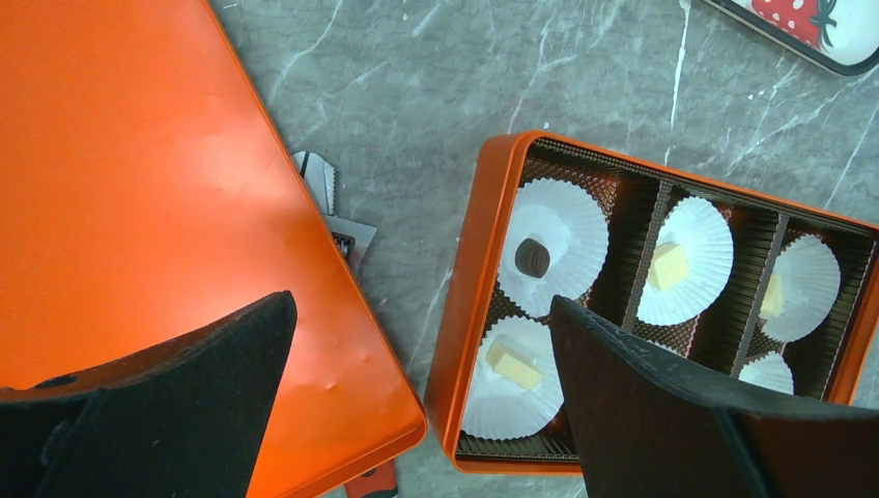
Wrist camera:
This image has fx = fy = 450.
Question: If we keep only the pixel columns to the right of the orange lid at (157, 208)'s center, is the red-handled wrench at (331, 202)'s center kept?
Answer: yes

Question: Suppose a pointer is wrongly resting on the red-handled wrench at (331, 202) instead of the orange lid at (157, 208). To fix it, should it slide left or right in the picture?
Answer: left

